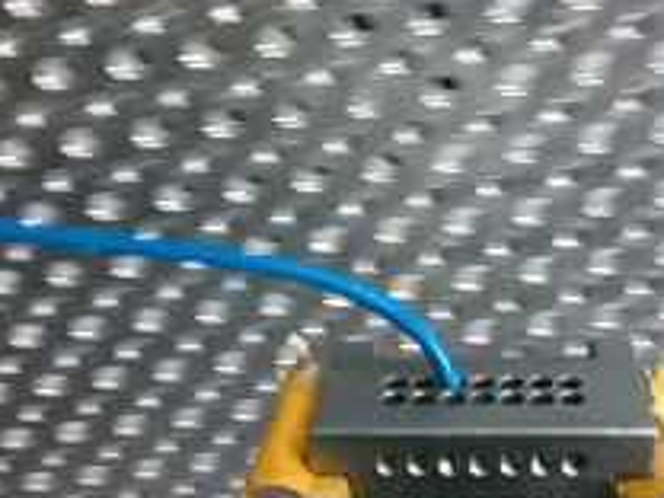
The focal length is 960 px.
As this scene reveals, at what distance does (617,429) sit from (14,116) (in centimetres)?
20.9

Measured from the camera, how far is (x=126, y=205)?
0.288 metres

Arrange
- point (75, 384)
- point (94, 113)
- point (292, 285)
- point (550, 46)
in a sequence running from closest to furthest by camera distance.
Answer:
point (550, 46)
point (94, 113)
point (292, 285)
point (75, 384)

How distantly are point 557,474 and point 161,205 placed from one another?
0.613ft

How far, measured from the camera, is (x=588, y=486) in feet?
0.393

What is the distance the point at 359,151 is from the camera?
10.55 inches

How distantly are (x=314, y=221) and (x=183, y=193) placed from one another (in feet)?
0.123

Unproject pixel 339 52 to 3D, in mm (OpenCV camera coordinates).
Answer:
(2, -51, 254)

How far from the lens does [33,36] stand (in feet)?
0.868

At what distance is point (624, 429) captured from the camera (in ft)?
0.382

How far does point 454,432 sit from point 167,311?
0.197 m

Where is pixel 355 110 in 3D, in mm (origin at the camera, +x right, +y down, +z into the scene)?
(7, -38, 262)

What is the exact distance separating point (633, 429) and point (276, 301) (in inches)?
7.53

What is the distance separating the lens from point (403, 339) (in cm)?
29.9

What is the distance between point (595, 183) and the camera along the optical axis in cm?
26.3

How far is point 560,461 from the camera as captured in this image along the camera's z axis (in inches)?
4.69

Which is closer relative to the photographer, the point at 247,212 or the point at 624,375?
the point at 624,375

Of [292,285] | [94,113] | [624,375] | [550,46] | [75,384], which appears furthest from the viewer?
[75,384]

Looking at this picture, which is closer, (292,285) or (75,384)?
(292,285)

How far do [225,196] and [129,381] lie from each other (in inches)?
3.11

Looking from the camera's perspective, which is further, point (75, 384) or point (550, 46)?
point (75, 384)

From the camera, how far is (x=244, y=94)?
26.4cm

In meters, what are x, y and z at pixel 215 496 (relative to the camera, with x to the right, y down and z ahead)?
(-0.040, 0.087, 0.346)
